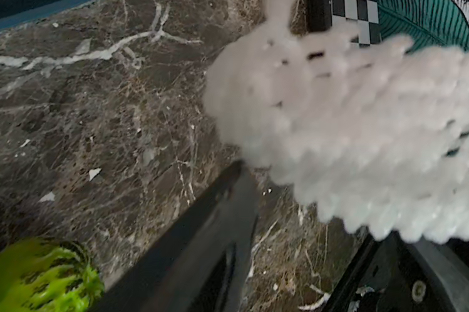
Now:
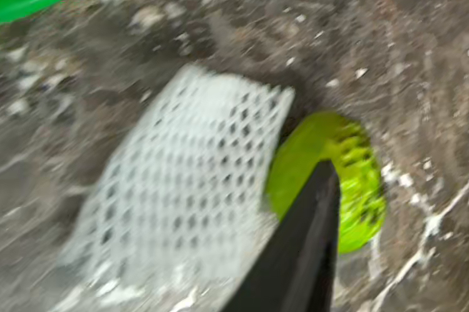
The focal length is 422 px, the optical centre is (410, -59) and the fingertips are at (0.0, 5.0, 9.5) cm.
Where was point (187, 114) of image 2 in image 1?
out of view
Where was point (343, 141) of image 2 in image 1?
[39, 276]
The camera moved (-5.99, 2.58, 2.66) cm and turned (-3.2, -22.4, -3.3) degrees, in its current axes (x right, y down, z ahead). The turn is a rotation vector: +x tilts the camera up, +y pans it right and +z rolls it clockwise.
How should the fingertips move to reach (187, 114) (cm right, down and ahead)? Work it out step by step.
Match in image 1: out of view, so can't triangulate
Estimated depth ≈ 24.2 cm
Right of the camera ≈ -12.8 cm
Down from the camera ≈ 9.3 cm
Offset = (right, down, depth) - fingertips = (-12.8, 9.3, 24.2) - (0.0, 5.0, 9.5) = (-12.8, 4.3, 14.7) cm
Would the fingertips close on that exact spot? no
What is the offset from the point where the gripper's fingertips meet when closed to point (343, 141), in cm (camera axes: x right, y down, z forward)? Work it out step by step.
Match in image 1: (39, 276)
Lens distortion: small
Corrected for the turn = (39, 276) rotated by (3.2, 22.4, 3.3) degrees = (260, 163)
Parallax in x = 260 - 343 = -83 px
Pixels from centre = 260 - 410 = -150 px
Depth = (focal length · move right - pixels from centre · move ahead) / parallax = (422 · (-5.99) - (-150) · 2.66) / (-83) = (-2527.78 - (-399)) / (-83) = -2128.78 / (-83) = 25.6 cm
Right of the camera ≈ -4.1 cm
Down from the camera ≈ 11.5 cm
Offset = (right, down, depth) - fingertips = (-4.1, 11.5, 25.6) - (0.0, 5.0, 9.5) = (-4.1, 6.5, 16.1) cm
Would the fingertips close on that exact spot? no
